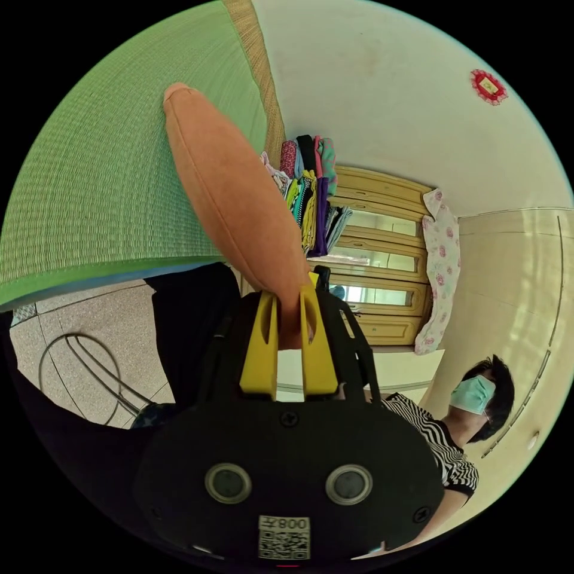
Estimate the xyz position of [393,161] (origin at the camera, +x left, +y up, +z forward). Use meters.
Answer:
(-1.068, 1.362, 1.212)

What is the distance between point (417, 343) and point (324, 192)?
209.2cm

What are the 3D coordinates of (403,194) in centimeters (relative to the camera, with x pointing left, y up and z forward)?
(-130.9, 113.4, 146.3)

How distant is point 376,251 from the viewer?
5.528ft

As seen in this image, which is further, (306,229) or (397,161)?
(397,161)

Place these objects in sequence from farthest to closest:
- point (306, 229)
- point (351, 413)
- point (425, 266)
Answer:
point (425, 266) → point (306, 229) → point (351, 413)

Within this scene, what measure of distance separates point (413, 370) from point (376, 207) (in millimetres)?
2162

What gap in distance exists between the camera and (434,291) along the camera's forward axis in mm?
1498

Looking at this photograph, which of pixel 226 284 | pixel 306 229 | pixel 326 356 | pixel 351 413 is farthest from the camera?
pixel 306 229

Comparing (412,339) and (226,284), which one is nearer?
(226,284)

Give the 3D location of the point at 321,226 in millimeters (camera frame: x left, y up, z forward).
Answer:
(-158, 334, 798)

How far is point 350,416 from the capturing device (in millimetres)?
47

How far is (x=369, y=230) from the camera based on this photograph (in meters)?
1.635

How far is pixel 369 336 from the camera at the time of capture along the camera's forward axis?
1.847 meters

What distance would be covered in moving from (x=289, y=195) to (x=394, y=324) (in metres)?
1.868

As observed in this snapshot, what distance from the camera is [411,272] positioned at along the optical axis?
5.536 feet

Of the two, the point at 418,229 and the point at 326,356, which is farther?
the point at 418,229

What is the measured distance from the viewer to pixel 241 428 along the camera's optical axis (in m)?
0.044

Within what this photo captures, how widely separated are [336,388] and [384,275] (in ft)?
6.544

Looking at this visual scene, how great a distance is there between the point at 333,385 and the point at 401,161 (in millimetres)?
2104

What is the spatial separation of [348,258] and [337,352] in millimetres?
1806

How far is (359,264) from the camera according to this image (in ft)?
5.706

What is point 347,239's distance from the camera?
167.9cm
